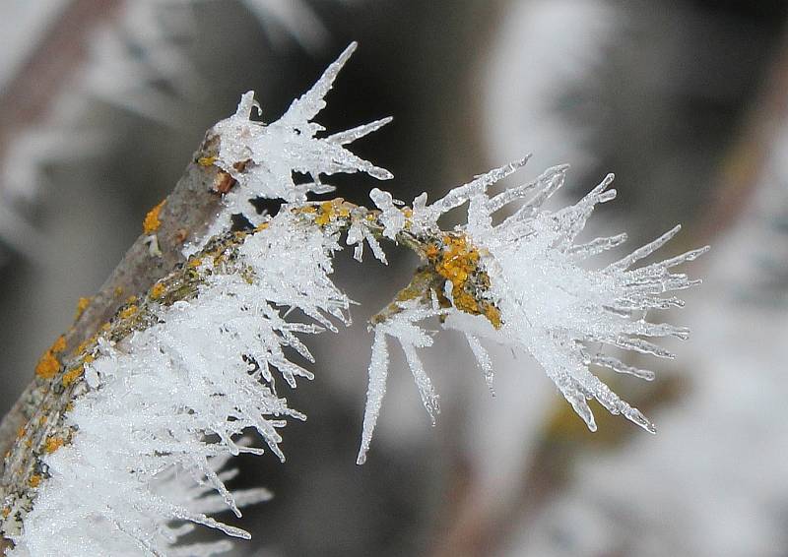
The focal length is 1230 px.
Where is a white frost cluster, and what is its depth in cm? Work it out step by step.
Location: (545, 294)
Endpoints: (376, 327), (695, 282)
Size in pixels = sqrt((695 - 376)**2 + (327 - 282)**2) = 322 px
Physical size ~ 3.1 cm
Depth = focal length * physical size / size in pixels = 1230 * 3.1 / 322 = 11.8 cm
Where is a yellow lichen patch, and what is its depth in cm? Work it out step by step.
Location: (463, 276)
Endpoints: (443, 237), (495, 328)
Size in pixels = sqrt((495 - 443)**2 + (328 - 237)**2) = 105 px
Physical size ~ 1.0 cm
Depth = focal length * physical size / size in pixels = 1230 * 1.0 / 105 = 11.7 cm
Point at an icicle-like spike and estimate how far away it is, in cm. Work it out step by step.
Location: (374, 392)
Endpoints: (362, 464), (383, 333)
Size in pixels = sqrt((383 - 362)**2 + (464 - 333)**2) = 133 px
Physical size ~ 1.3 cm
Depth = focal length * physical size / size in pixels = 1230 * 1.3 / 133 = 12.0 cm
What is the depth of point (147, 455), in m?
0.124
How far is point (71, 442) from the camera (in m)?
0.121
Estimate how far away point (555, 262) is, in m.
0.119
